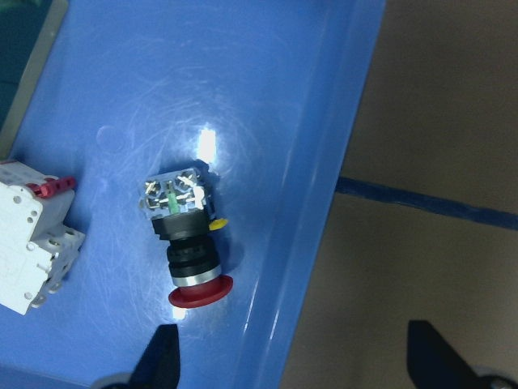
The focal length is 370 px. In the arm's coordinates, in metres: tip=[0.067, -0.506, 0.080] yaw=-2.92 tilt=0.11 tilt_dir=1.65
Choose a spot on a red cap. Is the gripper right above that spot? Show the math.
Red cap: pixel (200, 295)
Going straight down, the gripper lands at: (284, 276)
Gap right in the image: about -0.045 m
Gap up in the image: about -0.004 m
Image right, in the arm's axes = (cos(yaw), sin(yaw)) = (cos(-2.92), sin(-2.92)) = (-0.976, -0.220)
Image up, in the arm's axes = (-sin(yaw), cos(yaw)) = (0.220, -0.976)
Move = gap right * image right + gap up * image up = -0.045 * (-0.976, -0.220) + (-0.004) * (0.220, -0.976) = (0.043, 0.014) m
New position = tip + move = (0.067, -0.506) + (0.043, 0.014) = (0.110, -0.492) m
Length of the move = sqrt(0.043^2 + 0.014^2) = 0.045 m
Lined up (within 0.02 m)? 0.045 >= 0.02, so no
